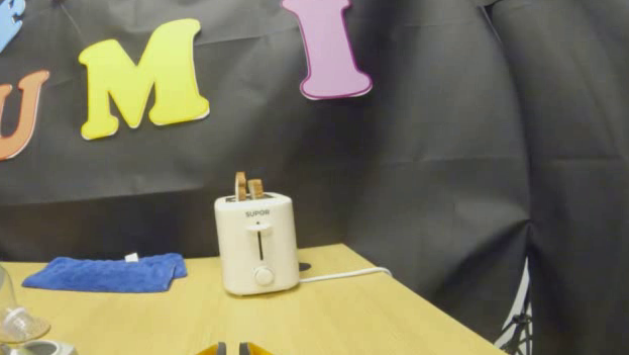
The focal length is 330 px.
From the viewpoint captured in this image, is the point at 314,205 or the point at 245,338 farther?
the point at 314,205

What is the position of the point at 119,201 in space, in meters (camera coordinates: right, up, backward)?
(-0.488, -0.057, -0.736)

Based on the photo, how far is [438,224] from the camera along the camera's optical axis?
76.8 centimetres

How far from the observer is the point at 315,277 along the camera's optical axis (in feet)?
1.873

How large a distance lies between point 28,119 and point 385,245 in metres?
1.107

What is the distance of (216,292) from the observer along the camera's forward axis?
51.6cm

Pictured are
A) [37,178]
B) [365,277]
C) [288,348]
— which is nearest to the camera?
[288,348]

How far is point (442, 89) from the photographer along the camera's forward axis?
75.8 cm

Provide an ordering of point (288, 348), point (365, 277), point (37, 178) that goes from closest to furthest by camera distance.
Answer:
point (288, 348), point (365, 277), point (37, 178)

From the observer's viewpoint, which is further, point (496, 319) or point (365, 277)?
point (496, 319)

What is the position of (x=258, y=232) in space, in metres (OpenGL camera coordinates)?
(-0.084, -0.094, -0.498)

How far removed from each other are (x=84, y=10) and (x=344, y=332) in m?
1.200

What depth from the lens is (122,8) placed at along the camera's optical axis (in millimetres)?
768

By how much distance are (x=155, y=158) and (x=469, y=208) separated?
0.782 metres

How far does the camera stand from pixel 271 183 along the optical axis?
774 millimetres

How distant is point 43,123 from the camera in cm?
73.1

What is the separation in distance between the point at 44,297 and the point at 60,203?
0.389m

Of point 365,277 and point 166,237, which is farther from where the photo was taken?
point 166,237

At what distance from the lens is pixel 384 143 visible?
30.60 inches

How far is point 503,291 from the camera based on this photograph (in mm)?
767

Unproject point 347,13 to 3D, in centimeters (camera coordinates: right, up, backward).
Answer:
(11.1, 47.1, -75.5)

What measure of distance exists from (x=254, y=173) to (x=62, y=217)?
568 millimetres

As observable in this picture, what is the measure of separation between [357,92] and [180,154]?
452 millimetres
